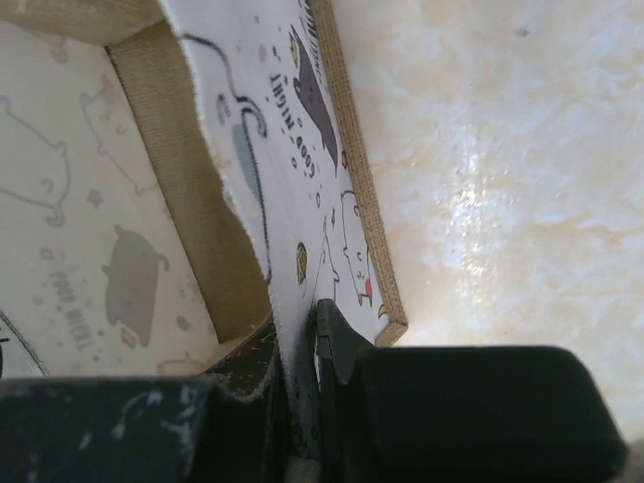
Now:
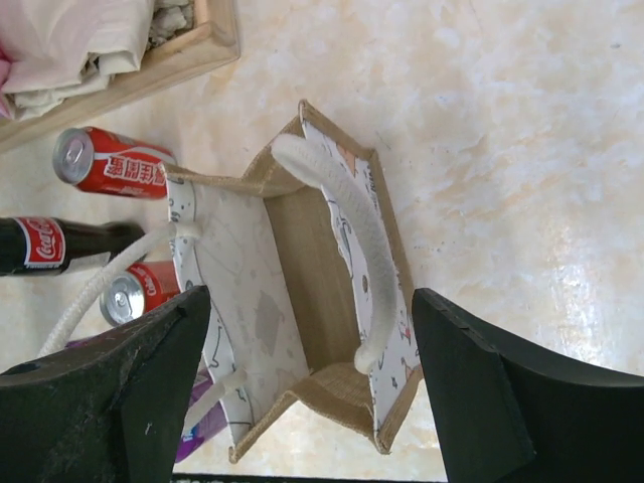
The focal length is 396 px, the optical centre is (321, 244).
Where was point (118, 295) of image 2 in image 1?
out of view
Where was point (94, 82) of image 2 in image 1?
out of view
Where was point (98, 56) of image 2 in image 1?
out of view
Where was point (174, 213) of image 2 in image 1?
out of view
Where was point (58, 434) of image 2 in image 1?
on the gripper
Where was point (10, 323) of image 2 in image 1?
out of view
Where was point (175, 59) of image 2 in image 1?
out of view
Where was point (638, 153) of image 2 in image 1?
[518, 211]
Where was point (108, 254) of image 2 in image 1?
out of view
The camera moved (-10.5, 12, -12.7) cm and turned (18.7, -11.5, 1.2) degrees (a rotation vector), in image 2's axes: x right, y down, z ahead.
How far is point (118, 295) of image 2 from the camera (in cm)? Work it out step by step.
Match in image 1: out of view, so can't triangulate
Estimated depth ≈ 35.4 cm
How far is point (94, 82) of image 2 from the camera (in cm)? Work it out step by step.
Match in image 1: out of view, so can't triangulate
Estimated depth ≈ 41.3 cm
